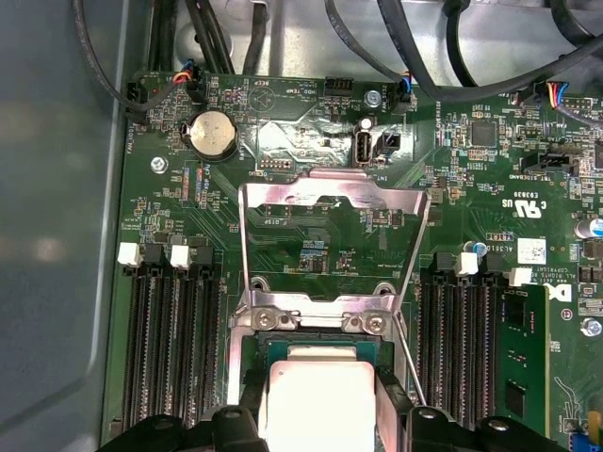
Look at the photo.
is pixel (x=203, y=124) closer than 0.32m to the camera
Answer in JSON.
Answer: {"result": true}
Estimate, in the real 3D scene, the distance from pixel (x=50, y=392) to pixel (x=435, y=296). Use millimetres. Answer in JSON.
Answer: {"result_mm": 150}
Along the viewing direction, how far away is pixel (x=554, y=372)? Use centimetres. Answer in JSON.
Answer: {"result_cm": 16.3}
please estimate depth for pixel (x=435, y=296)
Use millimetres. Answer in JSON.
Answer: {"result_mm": 161}
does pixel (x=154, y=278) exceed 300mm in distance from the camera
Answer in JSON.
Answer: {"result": false}
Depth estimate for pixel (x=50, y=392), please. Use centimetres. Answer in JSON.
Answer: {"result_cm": 12.6}
